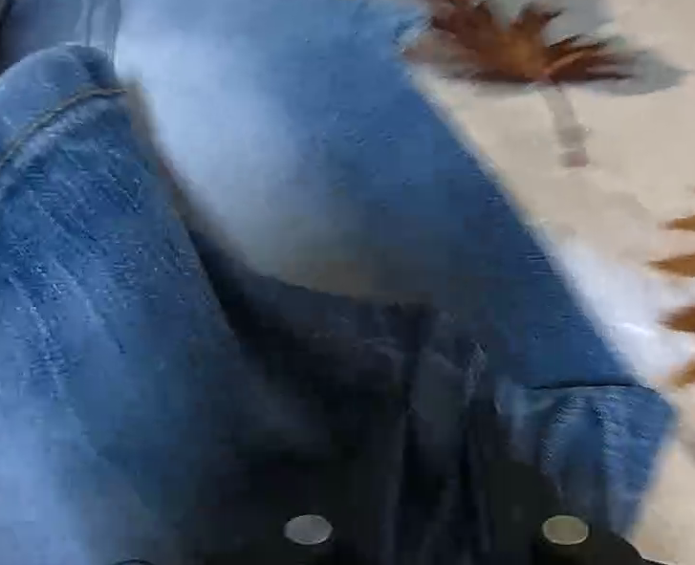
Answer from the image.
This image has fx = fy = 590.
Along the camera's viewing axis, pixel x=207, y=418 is 11 centimeters out.
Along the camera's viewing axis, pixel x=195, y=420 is 11 centimeters out.
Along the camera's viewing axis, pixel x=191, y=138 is 14 centimeters out.
